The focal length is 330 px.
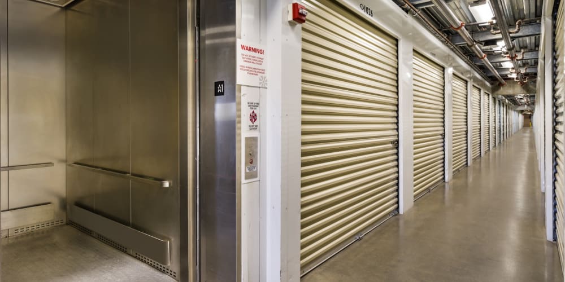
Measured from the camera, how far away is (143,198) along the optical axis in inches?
135

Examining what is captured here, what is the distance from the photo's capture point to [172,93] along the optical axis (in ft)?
9.88

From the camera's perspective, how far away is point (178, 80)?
293cm

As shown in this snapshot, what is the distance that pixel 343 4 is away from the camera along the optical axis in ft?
12.3

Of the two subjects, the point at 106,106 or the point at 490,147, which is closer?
the point at 106,106

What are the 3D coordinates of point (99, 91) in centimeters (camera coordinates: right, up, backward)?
(-226, 62, -405)

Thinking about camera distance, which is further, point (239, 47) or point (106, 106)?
point (106, 106)

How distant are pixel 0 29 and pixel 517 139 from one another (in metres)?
32.3

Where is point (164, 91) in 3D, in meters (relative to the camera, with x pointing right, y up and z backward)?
(-1.12, 0.47, -3.12)

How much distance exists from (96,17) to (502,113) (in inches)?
997

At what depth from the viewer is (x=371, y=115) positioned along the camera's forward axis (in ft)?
14.6

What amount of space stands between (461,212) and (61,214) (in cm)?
611

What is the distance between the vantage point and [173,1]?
2984 mm

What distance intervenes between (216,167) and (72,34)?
3.41m

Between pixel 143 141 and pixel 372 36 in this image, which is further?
pixel 372 36

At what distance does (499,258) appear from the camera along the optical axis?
3594 mm

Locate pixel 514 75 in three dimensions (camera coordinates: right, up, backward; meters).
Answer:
(9.47, 2.68, -13.38)

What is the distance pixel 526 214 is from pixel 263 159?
4.93 m

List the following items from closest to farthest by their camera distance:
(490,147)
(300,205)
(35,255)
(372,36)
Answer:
(300,205)
(35,255)
(372,36)
(490,147)

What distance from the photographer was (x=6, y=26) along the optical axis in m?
4.20

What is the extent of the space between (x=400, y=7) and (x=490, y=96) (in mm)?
13330

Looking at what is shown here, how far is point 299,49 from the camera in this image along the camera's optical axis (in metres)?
2.96

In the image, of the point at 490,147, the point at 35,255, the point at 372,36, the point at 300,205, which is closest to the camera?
the point at 300,205
